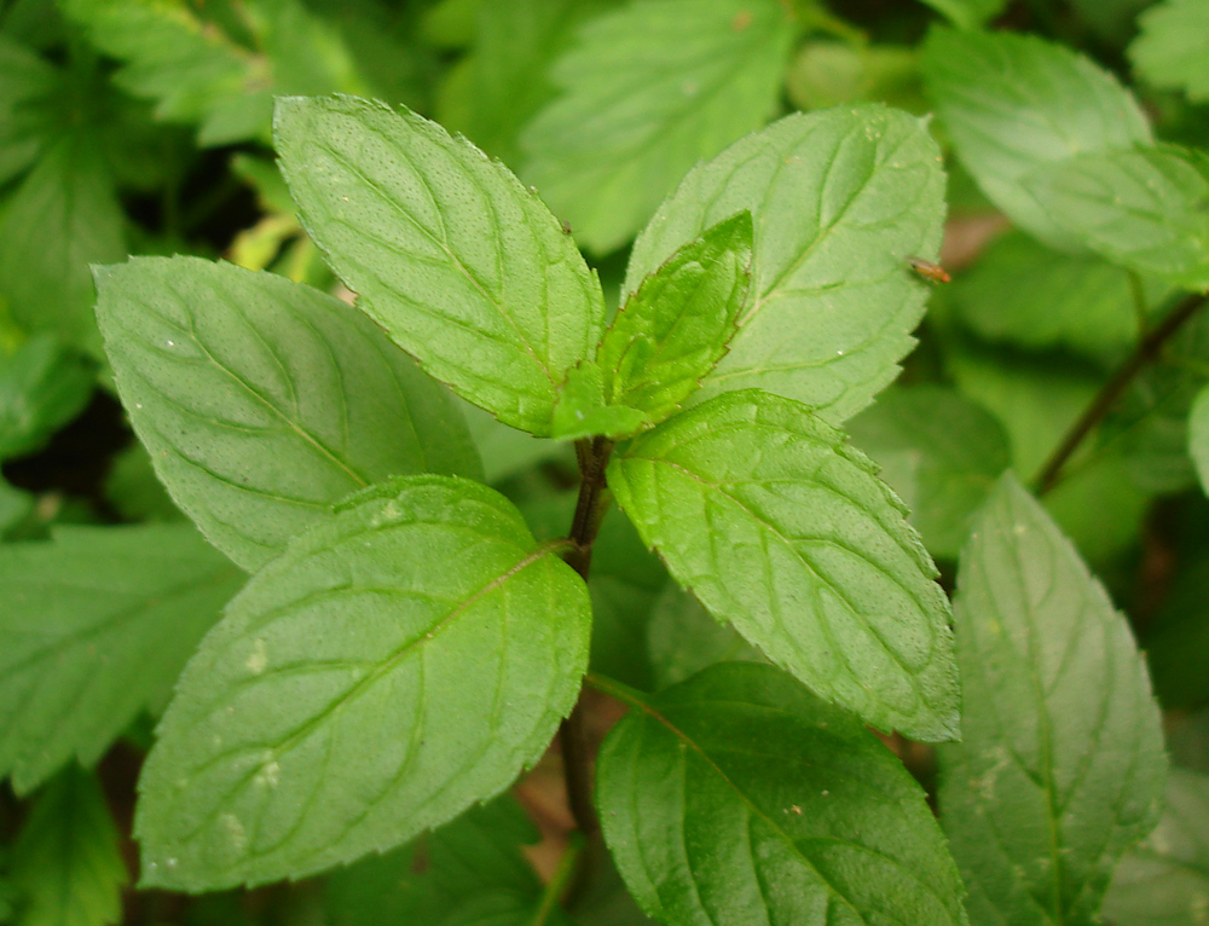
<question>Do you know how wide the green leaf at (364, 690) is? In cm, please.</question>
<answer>3.2</answer>
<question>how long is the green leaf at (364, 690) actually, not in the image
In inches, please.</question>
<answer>2.1</answer>
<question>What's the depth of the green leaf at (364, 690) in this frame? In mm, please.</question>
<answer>104</answer>
